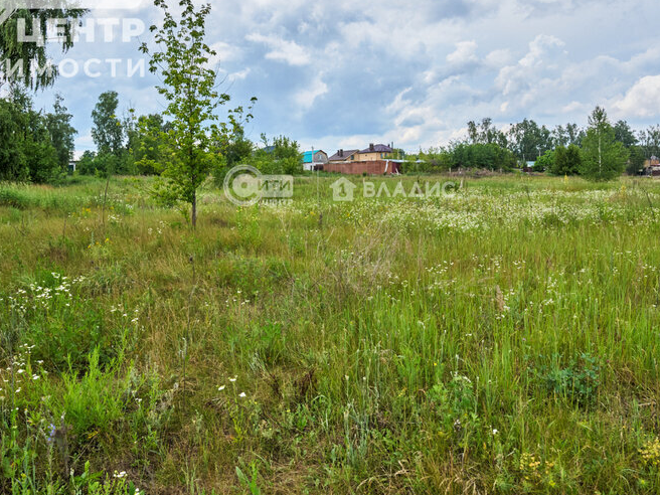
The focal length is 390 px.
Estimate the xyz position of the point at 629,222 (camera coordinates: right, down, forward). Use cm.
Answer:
(549, -46, 718)

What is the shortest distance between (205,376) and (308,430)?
0.93 m

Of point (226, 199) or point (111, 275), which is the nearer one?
point (111, 275)

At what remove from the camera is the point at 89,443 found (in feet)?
7.49

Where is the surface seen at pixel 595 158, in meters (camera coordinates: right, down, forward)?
(23.31, -7.87, 34.19)

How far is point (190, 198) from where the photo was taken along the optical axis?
26.8 ft

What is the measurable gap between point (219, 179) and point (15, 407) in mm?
22629

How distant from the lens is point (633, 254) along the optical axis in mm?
4963

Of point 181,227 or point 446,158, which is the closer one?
point 181,227

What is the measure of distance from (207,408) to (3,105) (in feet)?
90.0

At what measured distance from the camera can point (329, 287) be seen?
13.9ft

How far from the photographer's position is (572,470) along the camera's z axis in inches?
71.0

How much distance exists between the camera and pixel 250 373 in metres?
2.81

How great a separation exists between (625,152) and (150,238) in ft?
162

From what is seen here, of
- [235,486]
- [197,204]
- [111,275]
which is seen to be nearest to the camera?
[235,486]

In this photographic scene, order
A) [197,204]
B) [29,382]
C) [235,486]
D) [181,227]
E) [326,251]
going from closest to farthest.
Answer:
1. [235,486]
2. [29,382]
3. [326,251]
4. [181,227]
5. [197,204]

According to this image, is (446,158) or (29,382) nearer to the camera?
(29,382)

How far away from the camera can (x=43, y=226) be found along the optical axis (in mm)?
8281

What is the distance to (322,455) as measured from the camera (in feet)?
6.76

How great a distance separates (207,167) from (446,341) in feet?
22.0

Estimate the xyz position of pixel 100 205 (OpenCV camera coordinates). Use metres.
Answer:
(-7.21, -1.33, 12.40)

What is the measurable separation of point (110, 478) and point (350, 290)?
8.23 feet

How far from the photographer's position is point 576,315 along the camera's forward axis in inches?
121
